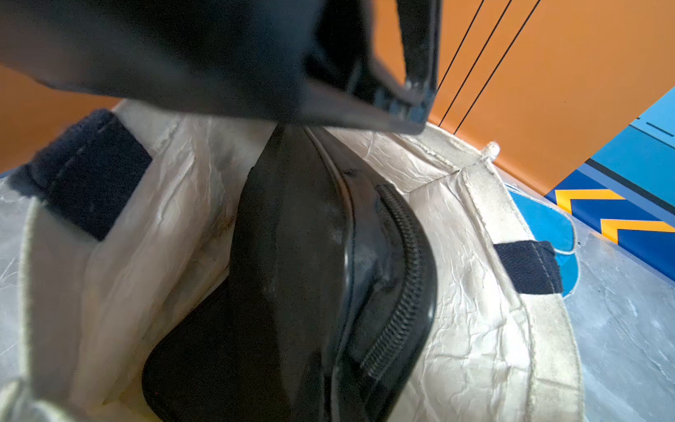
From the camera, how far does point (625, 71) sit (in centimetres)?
40.5

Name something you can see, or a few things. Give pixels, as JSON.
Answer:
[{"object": "black zippered case", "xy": [282, 289]}]

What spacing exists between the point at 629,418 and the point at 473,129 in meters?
0.452

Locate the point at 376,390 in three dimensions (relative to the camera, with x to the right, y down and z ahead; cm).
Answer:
(1.2, 5.0, 8.3)

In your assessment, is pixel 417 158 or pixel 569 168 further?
pixel 569 168

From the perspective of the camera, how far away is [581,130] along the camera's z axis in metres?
0.470

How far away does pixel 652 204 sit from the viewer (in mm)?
464

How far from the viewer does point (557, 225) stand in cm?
40.0

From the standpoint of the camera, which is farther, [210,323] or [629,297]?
[629,297]

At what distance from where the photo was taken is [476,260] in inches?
8.79

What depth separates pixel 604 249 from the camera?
479 millimetres

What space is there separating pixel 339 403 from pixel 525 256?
179mm

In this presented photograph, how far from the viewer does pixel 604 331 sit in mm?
388

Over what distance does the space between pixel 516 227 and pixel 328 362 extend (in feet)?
0.566

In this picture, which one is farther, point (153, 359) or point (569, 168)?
point (569, 168)

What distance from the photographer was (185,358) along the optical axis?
0.238m

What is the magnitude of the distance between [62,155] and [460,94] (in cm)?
60.1

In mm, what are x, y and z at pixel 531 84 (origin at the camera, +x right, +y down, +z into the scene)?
(326, -198, 477)
